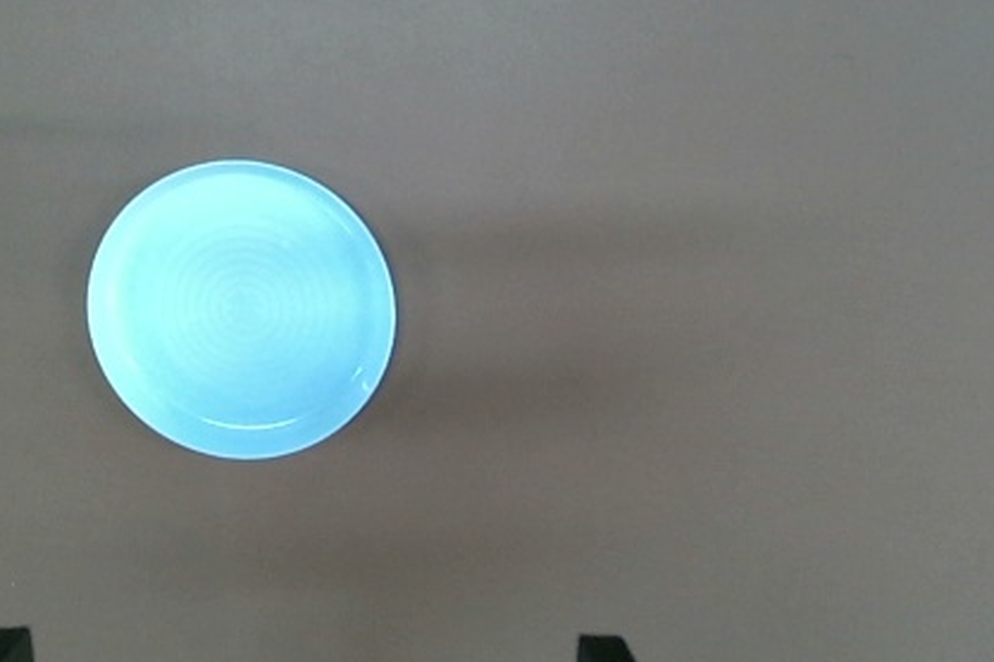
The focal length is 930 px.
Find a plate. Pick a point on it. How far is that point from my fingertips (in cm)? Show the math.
Where the fingertips would meet: at (314, 658), depth ~ 16.4 cm
Plate: at (239, 284), depth ~ 56.4 cm
Ahead = object depth - fingertip depth = 56.4 - 16.4 = 40.0 cm
Right of the fingertips ~ -7.2 cm
Down from the fingertips ~ -8.3 cm
Total distance = sqrt(ahead**2 + right**2 + down**2) = sqrt(40.0**2 + (-7.2)**2 + (-8.3)**2) = 41.5 cm
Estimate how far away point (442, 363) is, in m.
0.575
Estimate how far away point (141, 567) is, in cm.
61.4
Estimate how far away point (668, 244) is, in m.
0.553
